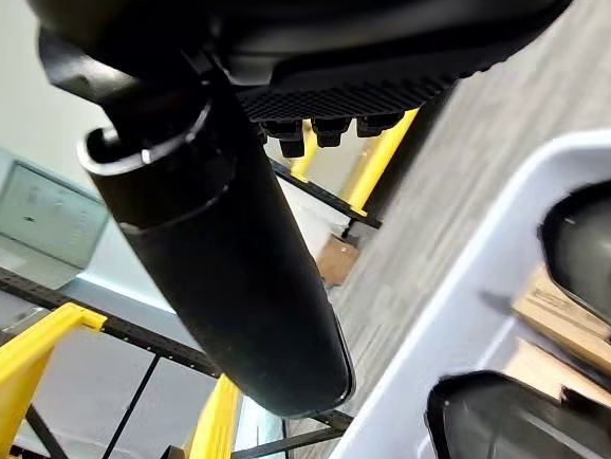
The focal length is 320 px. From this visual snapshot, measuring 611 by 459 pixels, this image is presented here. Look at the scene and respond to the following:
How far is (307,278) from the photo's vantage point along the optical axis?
71 millimetres

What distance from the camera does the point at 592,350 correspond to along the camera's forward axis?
0.269 meters

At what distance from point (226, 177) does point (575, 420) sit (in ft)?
1.150

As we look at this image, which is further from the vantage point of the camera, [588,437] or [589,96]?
[589,96]

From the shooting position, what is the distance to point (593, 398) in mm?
273

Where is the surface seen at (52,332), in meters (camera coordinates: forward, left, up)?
(0.581, 0.469, -0.191)

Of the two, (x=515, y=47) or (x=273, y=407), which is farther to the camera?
(x=273, y=407)

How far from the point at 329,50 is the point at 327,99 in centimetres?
1.6

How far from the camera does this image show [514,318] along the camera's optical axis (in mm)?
358

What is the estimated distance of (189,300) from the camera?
0.062m

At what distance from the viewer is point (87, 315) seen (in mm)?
677

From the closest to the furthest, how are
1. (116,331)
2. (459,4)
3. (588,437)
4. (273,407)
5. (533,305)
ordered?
(459,4) < (273,407) < (588,437) < (533,305) < (116,331)

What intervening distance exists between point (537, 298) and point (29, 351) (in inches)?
29.14

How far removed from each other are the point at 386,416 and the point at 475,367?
11.6 cm

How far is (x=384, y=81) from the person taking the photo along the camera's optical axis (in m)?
0.059

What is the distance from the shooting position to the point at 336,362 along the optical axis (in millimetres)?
80

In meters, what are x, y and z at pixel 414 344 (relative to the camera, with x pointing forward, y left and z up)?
(0.367, -0.124, -0.130)

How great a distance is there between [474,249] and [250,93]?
0.370m

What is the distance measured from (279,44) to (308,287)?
4.6cm

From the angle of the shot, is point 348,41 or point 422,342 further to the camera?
point 422,342

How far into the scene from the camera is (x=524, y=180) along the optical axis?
0.352 metres

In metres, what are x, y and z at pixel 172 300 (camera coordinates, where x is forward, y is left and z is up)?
(0.064, 0.027, -0.014)

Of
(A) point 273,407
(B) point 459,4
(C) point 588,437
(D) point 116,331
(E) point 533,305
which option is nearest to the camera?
(B) point 459,4
